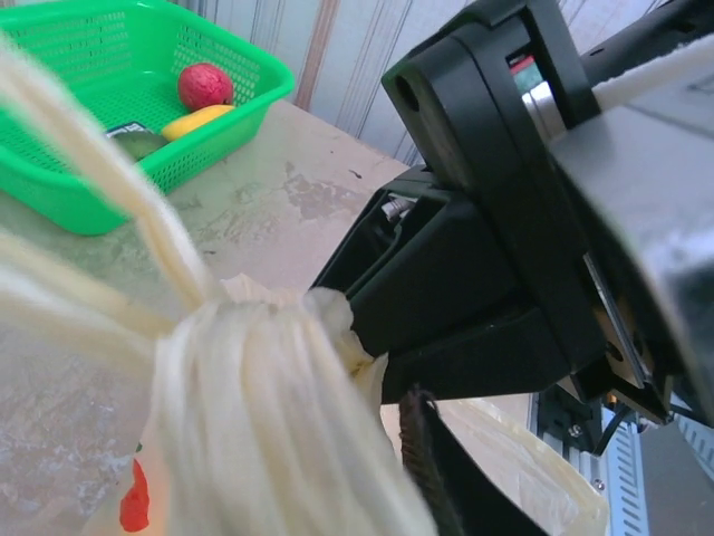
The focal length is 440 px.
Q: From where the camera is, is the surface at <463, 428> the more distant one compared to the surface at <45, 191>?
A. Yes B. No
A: A
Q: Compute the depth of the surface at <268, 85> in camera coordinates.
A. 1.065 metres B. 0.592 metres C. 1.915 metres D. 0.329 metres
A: B
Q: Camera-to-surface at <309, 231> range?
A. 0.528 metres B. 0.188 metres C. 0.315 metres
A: A
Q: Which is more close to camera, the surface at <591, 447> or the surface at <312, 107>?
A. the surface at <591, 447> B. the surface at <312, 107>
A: A
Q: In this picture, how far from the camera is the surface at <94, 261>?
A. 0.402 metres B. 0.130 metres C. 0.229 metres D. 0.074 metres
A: A
